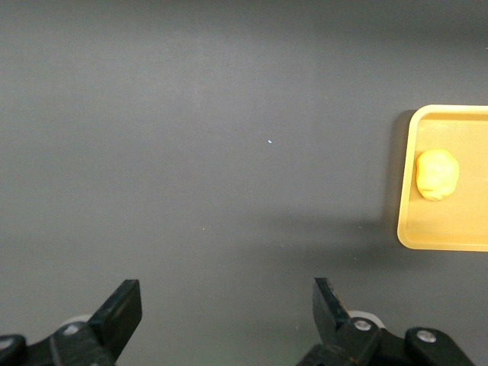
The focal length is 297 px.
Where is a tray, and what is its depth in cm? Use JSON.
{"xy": [457, 230], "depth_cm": 55.5}
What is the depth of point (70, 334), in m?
0.102
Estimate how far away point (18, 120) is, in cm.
56.0
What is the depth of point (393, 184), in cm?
55.3
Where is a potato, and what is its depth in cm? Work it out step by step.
Position in the image: (436, 175)
Edge pixels: (437, 149), (437, 200)
Span in the image = 200 − 149 = 51 px
Physical span ≈ 9.0 cm
Distance from the camera = focal length × physical span ÷ span in the image = 297 × 9.0 ÷ 51 = 52.4 cm
